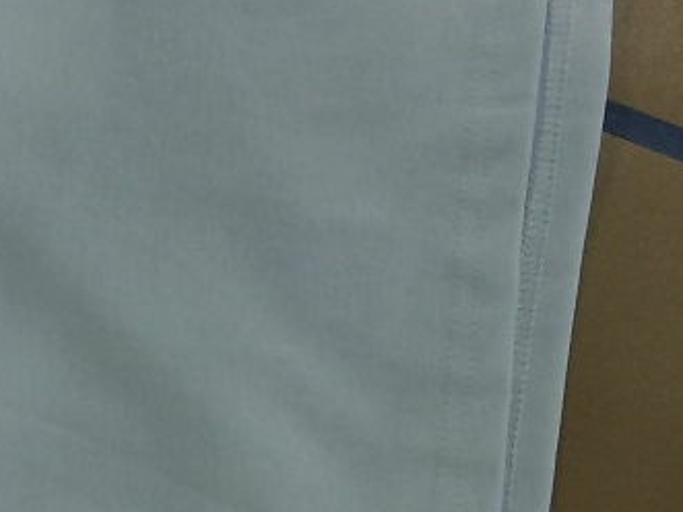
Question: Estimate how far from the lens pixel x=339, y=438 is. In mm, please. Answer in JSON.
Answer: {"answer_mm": 280}

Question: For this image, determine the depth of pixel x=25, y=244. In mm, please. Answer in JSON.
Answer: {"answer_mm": 280}

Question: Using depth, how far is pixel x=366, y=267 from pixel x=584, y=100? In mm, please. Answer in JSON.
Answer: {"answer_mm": 83}

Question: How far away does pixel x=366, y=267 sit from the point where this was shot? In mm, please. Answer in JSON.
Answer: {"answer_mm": 285}

